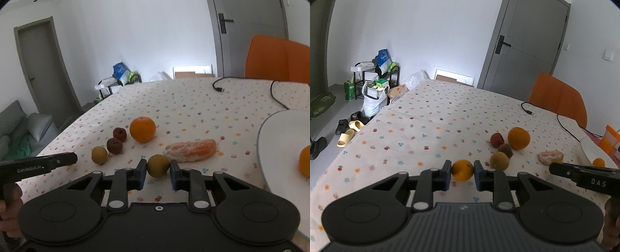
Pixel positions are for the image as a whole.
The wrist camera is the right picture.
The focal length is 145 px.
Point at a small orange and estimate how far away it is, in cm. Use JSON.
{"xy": [462, 170], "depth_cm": 13.6}
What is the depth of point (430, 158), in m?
0.18
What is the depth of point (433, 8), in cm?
117.2
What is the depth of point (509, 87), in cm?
164.4
